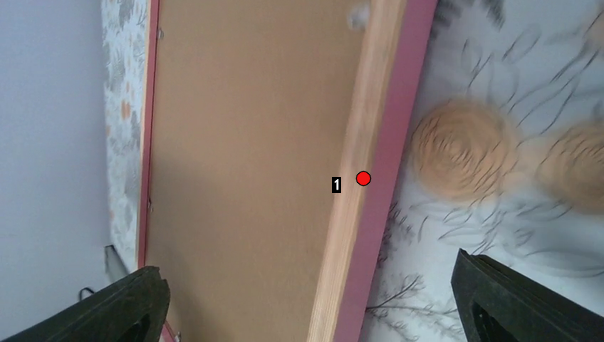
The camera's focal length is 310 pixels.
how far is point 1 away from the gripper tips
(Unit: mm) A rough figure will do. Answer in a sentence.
I'd put it at 48 millimeters.

